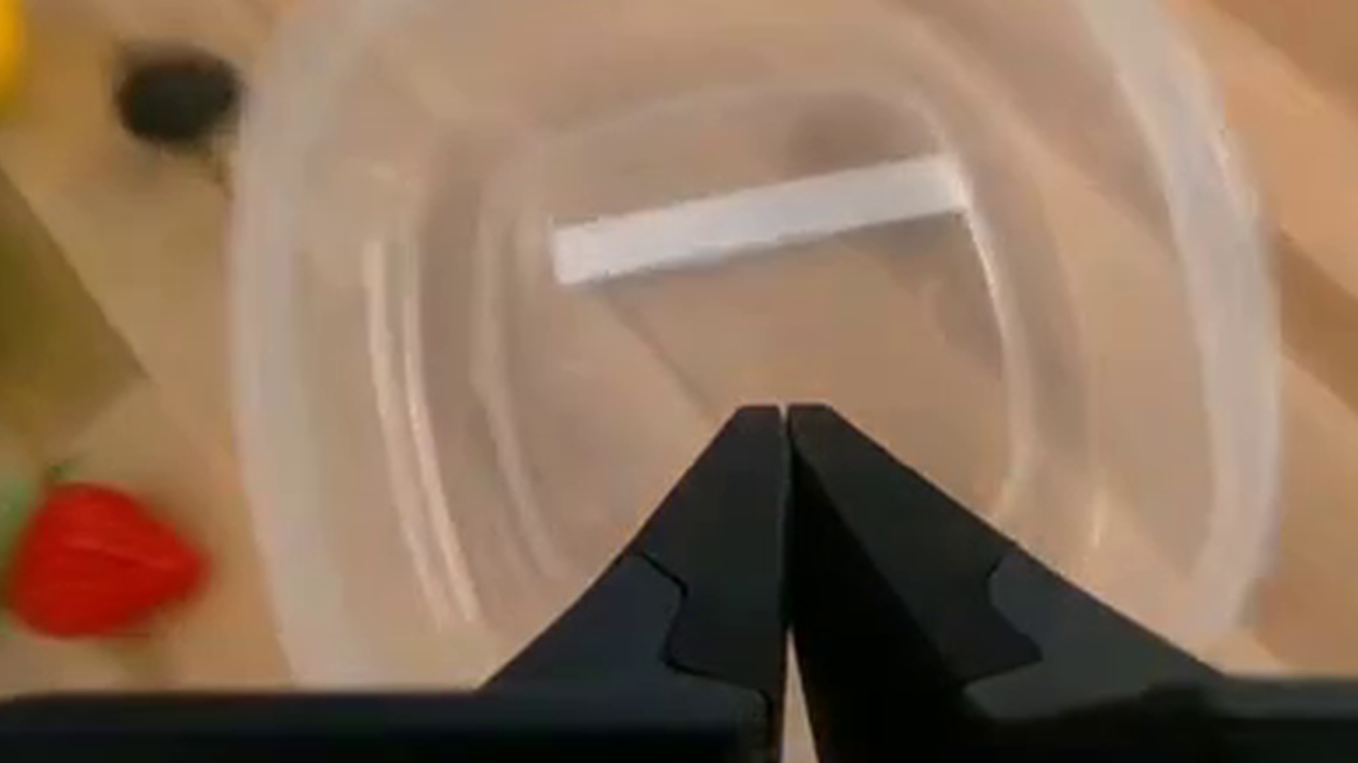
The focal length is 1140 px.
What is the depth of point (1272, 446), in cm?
20.8
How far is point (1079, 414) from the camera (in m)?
0.215
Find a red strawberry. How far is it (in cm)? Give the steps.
Location: (110, 565)
Endpoints: (32, 518), (146, 617)
Size in pixels = sqrt((146 - 32)**2 + (617 - 518)**2) = 151 px
True size ~ 3.0 cm
Depth = focal length * true size / size in pixels = 1140 * 3.0 / 151 = 22.6 cm
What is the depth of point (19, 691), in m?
0.250
